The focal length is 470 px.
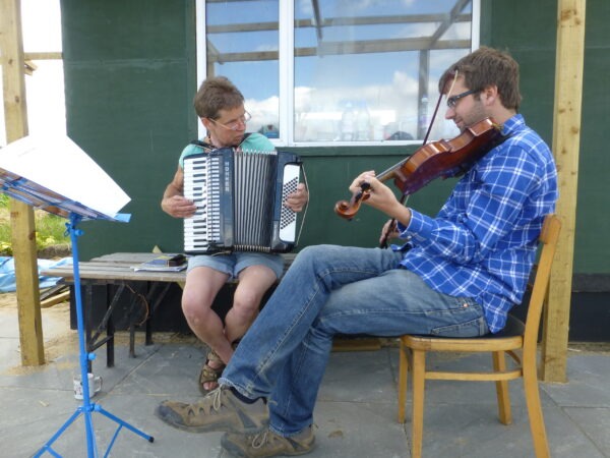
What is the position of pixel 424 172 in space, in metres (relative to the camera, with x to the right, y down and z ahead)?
(0.44, -0.21, 1.72)

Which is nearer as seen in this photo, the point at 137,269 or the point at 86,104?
the point at 137,269

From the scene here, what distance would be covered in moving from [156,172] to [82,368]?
1.88m

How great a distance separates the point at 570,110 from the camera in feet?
7.79

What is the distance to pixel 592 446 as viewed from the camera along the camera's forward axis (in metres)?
1.91

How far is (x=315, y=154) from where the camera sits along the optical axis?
3.21 metres

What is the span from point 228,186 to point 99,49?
1.73m

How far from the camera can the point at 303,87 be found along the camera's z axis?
10.8 ft

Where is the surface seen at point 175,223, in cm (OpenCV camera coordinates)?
(-93, -4, 337)

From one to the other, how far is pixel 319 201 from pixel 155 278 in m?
1.23

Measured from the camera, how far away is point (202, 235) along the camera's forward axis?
2379 mm

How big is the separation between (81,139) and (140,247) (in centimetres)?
86

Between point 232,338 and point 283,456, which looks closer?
point 283,456

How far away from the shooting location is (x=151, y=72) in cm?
326

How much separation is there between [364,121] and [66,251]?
526 cm

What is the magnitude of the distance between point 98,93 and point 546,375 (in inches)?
132

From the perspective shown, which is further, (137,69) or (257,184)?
(137,69)

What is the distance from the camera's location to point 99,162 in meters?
3.34

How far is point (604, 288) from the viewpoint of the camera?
3105 millimetres

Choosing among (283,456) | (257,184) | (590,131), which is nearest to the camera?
(283,456)

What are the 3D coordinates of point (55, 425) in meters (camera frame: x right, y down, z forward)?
(-1.13, 0.89, 2.12)

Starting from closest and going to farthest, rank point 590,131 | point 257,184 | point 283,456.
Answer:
point 283,456 → point 257,184 → point 590,131

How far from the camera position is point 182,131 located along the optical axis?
130 inches
